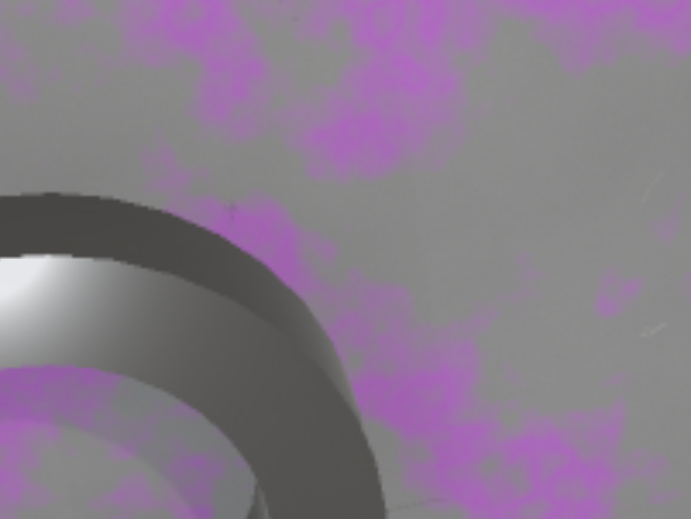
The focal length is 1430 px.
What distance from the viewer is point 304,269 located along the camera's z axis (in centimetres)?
25.0

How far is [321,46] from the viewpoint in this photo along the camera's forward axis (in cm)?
23.3

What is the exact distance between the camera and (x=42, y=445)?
0.846 ft

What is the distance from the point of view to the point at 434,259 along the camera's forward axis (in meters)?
0.254

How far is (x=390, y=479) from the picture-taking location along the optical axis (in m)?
0.273
